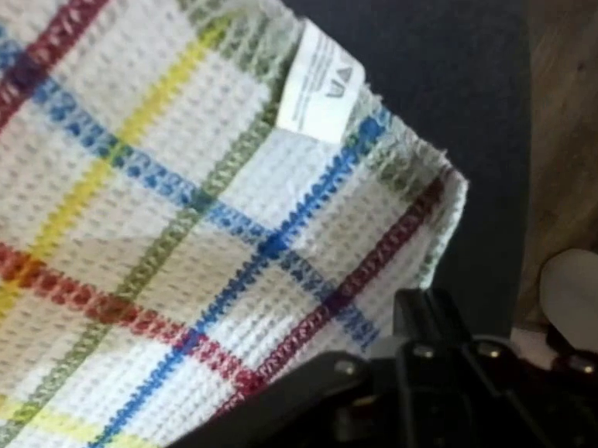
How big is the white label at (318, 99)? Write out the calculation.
Real size: about 2.8 cm
Edge pixels: (307, 135), (337, 44)
Size in pixels = sqrt((337 - 307)^2 + (135 - 44)^2) = 96 px
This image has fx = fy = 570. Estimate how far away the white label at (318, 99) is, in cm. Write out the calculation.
Distance from the camera = focal length * real size / size in pixels = 570 * 2.8 / 96 = 16.6 cm
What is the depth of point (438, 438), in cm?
9.1
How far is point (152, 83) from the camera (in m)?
0.149
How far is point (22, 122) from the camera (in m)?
0.140
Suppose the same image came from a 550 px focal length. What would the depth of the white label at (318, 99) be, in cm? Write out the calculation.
Distance from the camera = focal length * real size / size in pixels = 550 * 2.8 / 96 = 16.0 cm
